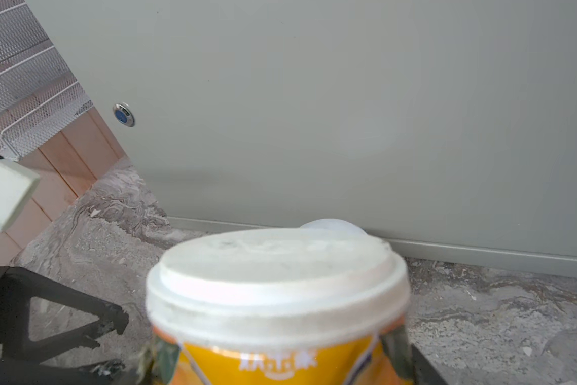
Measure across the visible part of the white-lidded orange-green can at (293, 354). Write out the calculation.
True size ≈ 5.2 cm
Endpoints: (155, 356), (409, 354)
Size in the image = √((409 − 155)² + (356 − 354)²) = 254 px
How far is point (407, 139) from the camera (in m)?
0.25
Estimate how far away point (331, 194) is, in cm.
31.6
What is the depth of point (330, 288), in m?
0.06
